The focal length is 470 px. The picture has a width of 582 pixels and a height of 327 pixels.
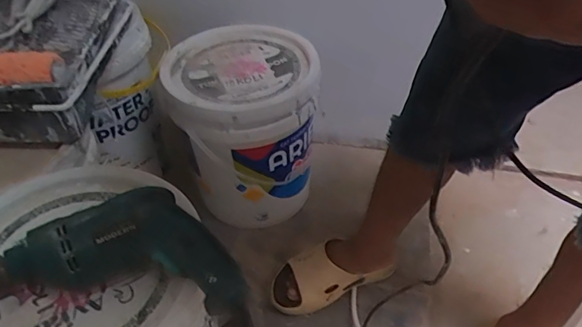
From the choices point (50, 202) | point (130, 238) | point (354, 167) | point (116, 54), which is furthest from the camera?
point (354, 167)

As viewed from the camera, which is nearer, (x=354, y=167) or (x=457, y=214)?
(x=457, y=214)

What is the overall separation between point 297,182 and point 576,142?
30.42 inches

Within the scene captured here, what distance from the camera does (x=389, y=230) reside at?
82.4 centimetres

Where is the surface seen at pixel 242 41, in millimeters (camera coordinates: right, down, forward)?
(-104, -261, 1005)

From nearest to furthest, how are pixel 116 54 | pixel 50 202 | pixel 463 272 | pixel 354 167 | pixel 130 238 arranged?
pixel 130 238 → pixel 50 202 → pixel 116 54 → pixel 463 272 → pixel 354 167

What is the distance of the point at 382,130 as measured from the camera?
1.21 meters

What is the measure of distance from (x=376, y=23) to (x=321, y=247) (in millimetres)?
581

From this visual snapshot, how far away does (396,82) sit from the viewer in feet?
3.96

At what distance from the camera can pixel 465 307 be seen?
0.91m

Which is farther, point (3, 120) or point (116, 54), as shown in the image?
point (116, 54)

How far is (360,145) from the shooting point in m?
1.18

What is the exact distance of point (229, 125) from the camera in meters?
0.80

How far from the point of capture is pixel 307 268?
0.88 meters

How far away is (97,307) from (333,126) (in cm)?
73.2

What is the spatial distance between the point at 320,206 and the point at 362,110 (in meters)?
0.26

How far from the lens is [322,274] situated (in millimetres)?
860

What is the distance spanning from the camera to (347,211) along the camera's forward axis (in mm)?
1143

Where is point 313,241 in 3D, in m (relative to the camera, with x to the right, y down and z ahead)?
(0.052, 0.179, 1.086)

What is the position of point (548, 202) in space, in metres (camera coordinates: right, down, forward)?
(0.567, 0.086, 1.036)

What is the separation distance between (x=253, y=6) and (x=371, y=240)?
0.56 metres

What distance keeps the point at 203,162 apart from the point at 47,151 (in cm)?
32.6

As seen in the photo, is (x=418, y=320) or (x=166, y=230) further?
(x=418, y=320)
